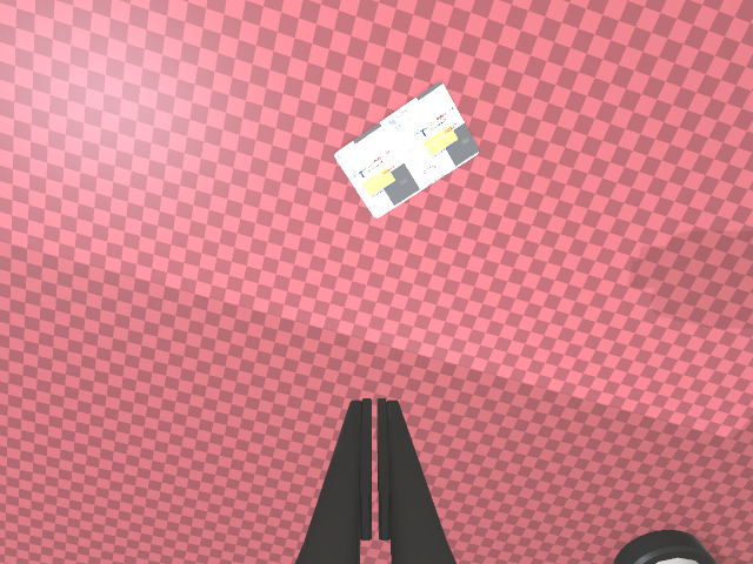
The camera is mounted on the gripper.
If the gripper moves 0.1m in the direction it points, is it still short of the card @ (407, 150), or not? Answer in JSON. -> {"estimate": true}
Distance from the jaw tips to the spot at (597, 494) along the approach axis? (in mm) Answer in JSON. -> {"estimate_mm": 227}
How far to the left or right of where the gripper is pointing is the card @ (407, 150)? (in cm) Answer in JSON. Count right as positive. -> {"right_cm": 2.4}
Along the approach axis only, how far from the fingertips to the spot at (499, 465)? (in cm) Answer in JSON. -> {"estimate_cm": 22.9}
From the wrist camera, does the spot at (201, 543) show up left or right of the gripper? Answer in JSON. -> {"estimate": "left"}
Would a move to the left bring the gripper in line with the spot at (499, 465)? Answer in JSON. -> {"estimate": false}
